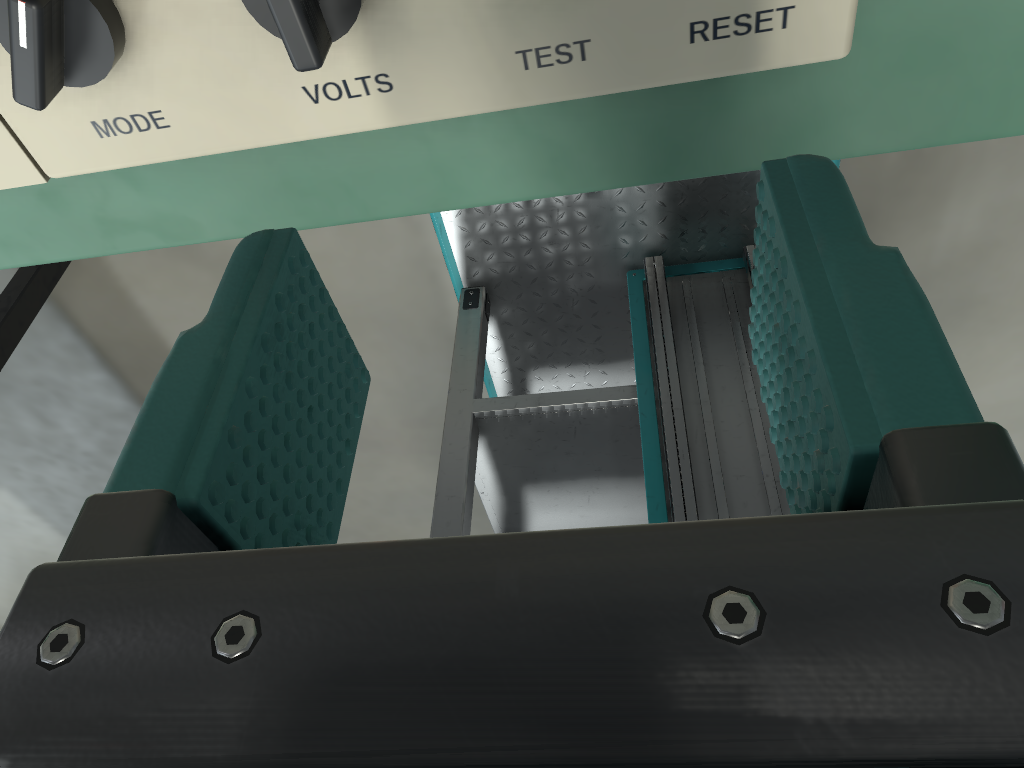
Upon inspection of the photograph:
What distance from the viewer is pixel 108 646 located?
0.229ft

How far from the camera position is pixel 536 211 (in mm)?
1063

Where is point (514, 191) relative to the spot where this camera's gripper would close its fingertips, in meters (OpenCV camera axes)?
(-0.003, -0.060, 0.176)

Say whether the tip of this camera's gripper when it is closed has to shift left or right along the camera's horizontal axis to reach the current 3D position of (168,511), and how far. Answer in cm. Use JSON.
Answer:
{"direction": "left", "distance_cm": 4.4}

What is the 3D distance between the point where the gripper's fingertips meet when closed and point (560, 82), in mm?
110

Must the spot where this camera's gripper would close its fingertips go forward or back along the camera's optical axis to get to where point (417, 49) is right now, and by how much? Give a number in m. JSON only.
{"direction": "forward", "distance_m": 0.080}

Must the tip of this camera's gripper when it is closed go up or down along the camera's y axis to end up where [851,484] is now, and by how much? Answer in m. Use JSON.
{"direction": "down", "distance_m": 0.028}

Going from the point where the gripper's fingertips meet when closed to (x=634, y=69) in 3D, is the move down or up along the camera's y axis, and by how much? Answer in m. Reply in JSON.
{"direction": "up", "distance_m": 0.071}

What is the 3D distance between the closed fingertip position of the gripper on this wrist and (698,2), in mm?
116

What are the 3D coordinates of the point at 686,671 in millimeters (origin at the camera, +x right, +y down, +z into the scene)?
(13, 22, 59)

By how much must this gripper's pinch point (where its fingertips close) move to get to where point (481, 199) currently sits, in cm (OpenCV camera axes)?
(-1.7, -5.8, 18.0)

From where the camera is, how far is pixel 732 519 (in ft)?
0.219

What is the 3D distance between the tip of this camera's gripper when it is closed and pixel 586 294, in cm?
106.0

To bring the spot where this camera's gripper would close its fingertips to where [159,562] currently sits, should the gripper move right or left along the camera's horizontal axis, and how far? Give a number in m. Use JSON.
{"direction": "left", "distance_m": 0.039}

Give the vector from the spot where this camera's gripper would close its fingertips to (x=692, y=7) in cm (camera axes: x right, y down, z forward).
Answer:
(4.3, -8.2, 6.9)

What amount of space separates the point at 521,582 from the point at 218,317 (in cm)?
6.6

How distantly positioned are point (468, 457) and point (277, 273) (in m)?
0.853

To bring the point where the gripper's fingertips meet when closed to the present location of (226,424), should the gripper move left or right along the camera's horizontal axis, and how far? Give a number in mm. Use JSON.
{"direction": "left", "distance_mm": 40}

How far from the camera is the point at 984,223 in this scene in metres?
1.216

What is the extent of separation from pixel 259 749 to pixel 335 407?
7.5 cm
